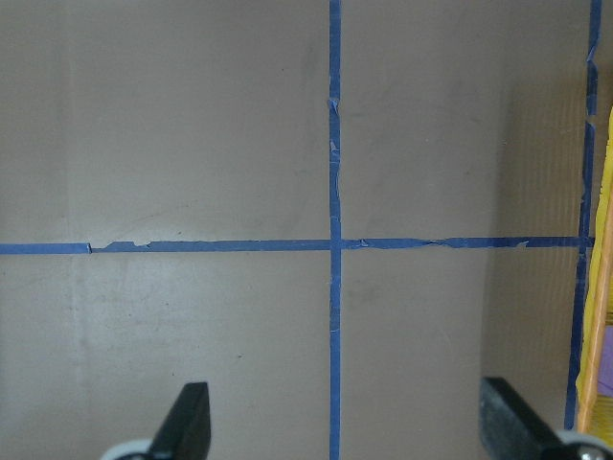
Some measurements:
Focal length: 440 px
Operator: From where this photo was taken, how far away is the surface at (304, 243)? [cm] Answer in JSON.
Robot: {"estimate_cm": 41.5}
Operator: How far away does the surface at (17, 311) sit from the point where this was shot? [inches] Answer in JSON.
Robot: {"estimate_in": 16.5}
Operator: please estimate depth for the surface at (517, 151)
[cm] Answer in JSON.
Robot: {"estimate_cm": 40.8}
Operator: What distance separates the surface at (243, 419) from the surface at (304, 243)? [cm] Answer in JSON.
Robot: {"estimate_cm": 18.5}
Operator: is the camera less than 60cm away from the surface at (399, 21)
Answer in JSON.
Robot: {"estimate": true}
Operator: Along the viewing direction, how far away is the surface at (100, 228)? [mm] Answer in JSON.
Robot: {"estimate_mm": 410}
